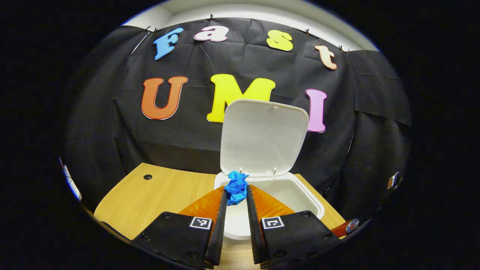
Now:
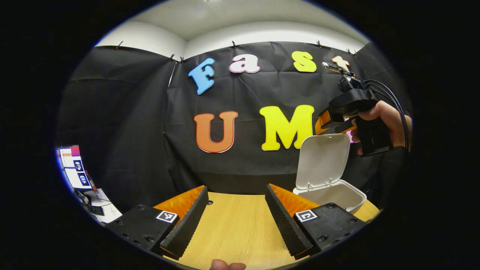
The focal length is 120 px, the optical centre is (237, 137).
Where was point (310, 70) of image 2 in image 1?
[283, 49]
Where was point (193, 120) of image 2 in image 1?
[143, 84]
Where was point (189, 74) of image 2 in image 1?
[155, 42]
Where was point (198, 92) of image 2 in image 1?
[156, 57]
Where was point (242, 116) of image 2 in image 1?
[191, 82]
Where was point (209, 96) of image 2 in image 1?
[165, 62]
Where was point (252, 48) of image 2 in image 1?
[228, 21]
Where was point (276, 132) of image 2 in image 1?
[226, 102]
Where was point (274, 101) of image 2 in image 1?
[230, 70]
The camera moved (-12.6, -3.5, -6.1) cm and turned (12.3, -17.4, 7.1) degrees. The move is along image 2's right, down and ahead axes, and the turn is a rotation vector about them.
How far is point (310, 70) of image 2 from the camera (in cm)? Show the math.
Same point in image 1: (283, 49)
Lens distortion: too large to triangulate
Depth by eye ≈ 60.3 cm
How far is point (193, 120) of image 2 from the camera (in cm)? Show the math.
Same point in image 1: (143, 84)
Lens distortion: too large to triangulate
Depth by eye ≈ 81.1 cm
